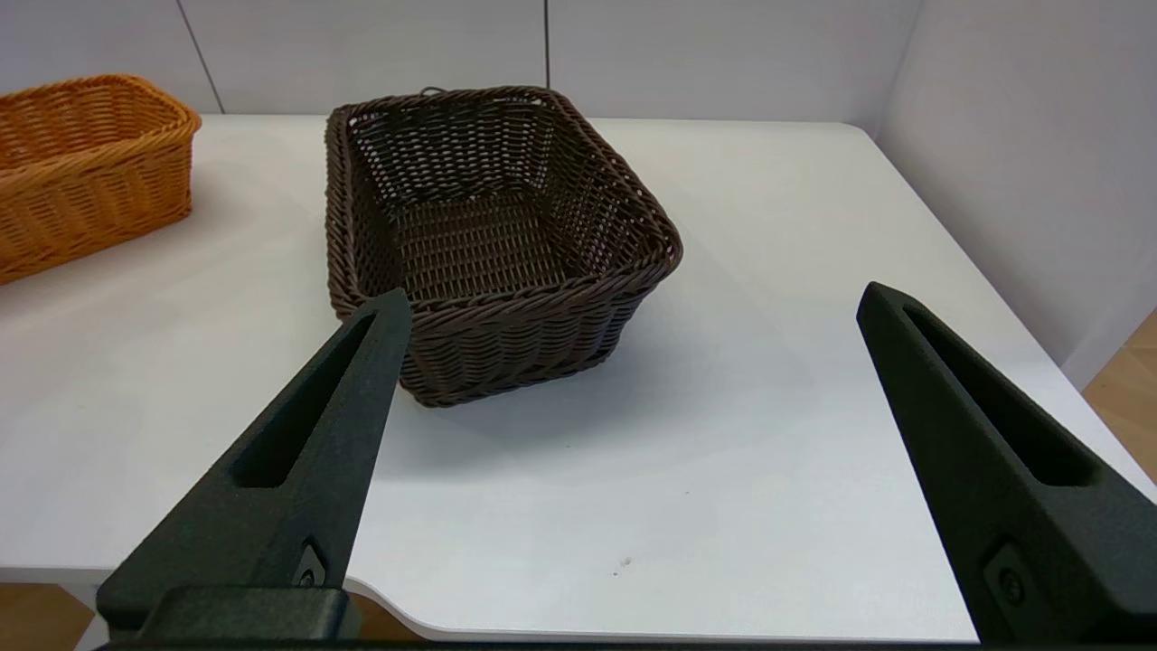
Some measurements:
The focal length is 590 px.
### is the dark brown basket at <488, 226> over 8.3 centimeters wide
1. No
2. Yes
2

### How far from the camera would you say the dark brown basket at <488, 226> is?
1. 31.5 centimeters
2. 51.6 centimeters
2

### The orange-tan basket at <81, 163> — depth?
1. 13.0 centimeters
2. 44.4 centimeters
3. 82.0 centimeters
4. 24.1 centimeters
2

